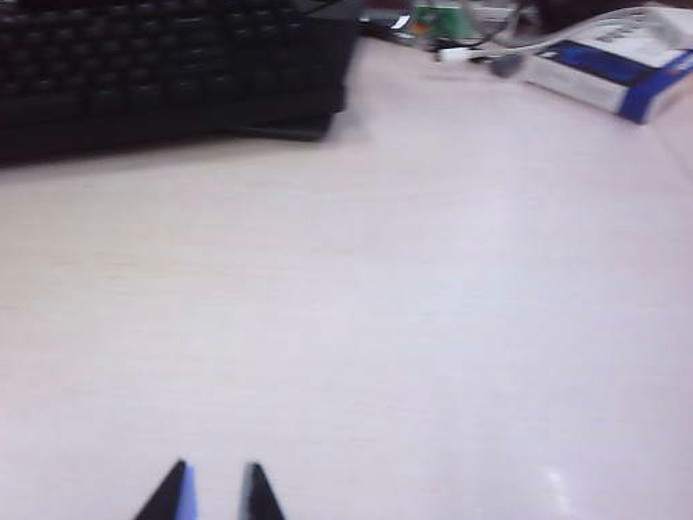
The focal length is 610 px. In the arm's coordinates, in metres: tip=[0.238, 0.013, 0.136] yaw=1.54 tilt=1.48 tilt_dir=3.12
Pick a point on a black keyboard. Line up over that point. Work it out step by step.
Black keyboard: at (77, 73)
Spot straight below the gripper: below the image
Gap right in the image ≈ -0.123 m
Gap up in the image ≈ 0.318 m
Image right, in the arm's axes = (cos(yaw), sin(yaw)) = (cos(1.54), sin(1.54)) = (0.031, 1.000)
Image up, in the arm's axes = (-sin(yaw), cos(yaw)) = (-1.000, 0.031)
Move = gap right · image right + gap up · image up = -0.123 · (0.031, 1.000) + 0.318 · (-1.000, 0.031) = (-0.322, -0.113) m
New position = tip + move = (0.238, 0.013) + (-0.322, -0.113) = (-0.084, -0.100) m
Distance to move = √((-0.322)² + (-0.113)²) = 0.341 m
Lined up already (within 0.02 m)? 0.341 ≥ 0.02, so no
